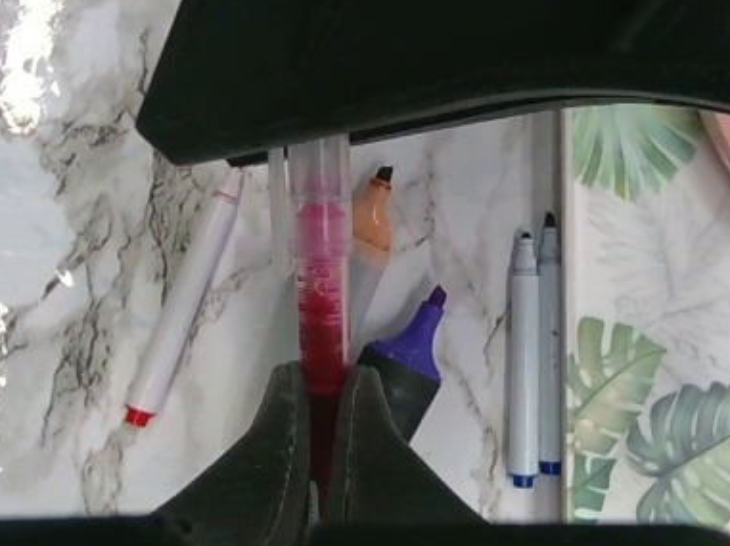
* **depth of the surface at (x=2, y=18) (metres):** 0.215
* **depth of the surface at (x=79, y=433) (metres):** 0.223
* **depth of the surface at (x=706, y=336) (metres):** 0.264
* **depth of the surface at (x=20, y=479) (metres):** 0.220
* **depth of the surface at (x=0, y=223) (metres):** 0.217
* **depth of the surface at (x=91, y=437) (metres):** 0.224
